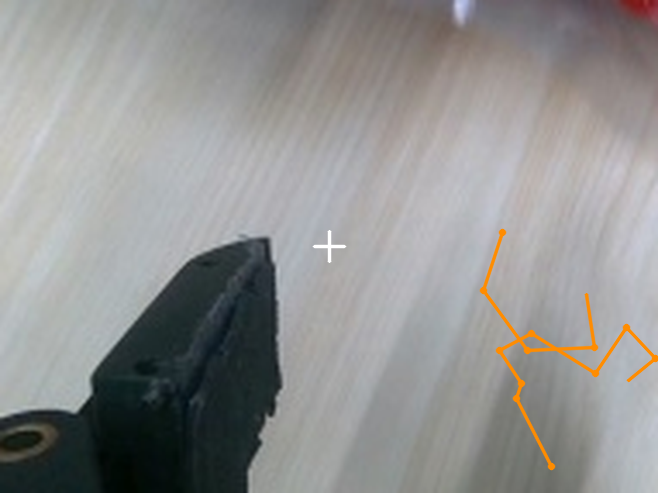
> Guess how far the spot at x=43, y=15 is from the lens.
About 17.0 cm.
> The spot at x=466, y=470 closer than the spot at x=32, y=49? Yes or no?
Yes.
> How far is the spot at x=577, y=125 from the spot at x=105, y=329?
About 10.1 cm.
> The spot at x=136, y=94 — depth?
About 16.2 cm.
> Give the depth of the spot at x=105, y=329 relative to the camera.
About 14.6 cm.
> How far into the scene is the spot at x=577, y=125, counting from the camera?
About 14.9 cm.
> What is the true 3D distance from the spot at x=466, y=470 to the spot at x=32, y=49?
About 12.5 cm.
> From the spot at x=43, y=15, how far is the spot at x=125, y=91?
About 2.8 cm.
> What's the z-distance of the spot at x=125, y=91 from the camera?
About 16.2 cm.
